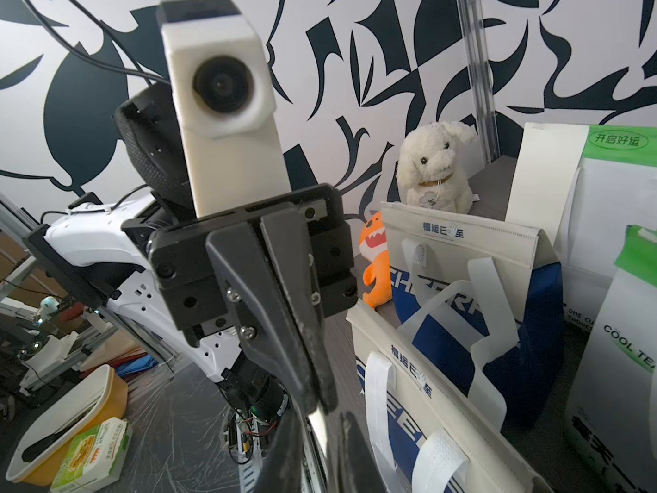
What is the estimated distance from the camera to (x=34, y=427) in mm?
736

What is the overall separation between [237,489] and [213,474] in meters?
0.063

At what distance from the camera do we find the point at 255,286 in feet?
0.394

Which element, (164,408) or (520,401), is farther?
(164,408)

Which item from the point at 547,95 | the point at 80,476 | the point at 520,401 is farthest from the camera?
the point at 547,95

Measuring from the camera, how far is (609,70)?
1.768 feet

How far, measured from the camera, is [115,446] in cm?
61.6

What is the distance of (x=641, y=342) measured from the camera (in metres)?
0.228

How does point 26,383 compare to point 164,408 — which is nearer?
point 164,408

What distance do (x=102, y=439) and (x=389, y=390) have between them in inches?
26.05

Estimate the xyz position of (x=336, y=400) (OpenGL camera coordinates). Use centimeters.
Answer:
(0.2, -4.7, -10.1)

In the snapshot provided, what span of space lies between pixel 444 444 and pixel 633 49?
2.123ft

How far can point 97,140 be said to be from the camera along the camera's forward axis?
58.9 cm

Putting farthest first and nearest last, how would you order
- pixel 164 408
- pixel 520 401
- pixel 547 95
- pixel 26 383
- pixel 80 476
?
pixel 26 383 > pixel 164 408 > pixel 547 95 > pixel 80 476 > pixel 520 401

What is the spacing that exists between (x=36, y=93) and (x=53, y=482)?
67.7cm

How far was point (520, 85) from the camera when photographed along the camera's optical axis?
704 millimetres

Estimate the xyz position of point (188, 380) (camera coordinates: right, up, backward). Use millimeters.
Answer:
(-337, -299, -745)

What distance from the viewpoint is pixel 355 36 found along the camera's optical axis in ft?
2.179

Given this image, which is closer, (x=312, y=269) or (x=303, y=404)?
(x=303, y=404)

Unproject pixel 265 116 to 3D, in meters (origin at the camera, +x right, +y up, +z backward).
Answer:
(-0.027, 0.051, -0.130)

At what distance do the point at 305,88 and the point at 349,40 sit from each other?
0.132 metres

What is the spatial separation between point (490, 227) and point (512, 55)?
0.585m

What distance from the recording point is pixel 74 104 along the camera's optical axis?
555mm
